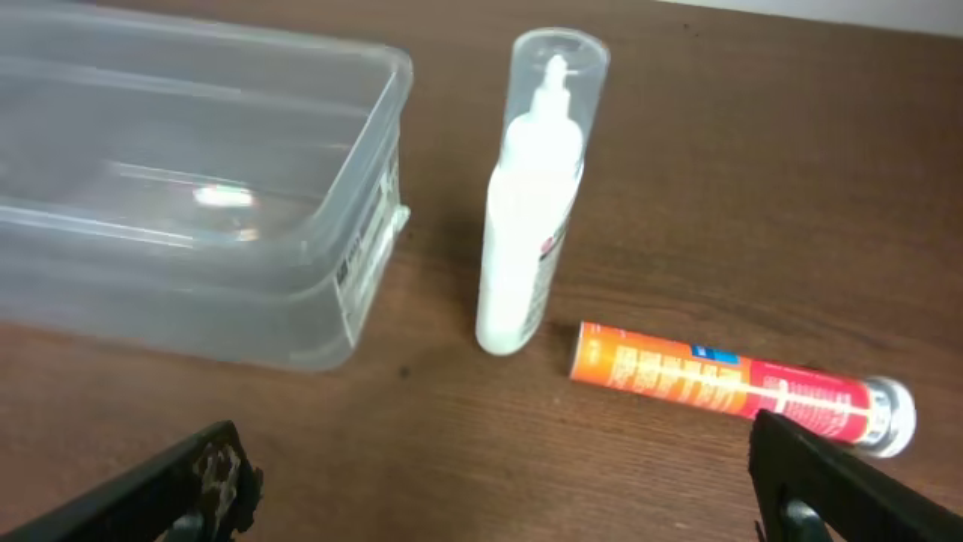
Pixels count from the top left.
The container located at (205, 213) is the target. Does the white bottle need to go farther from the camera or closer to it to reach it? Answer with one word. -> farther
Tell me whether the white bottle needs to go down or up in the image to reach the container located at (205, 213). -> down
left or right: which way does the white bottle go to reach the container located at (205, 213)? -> left
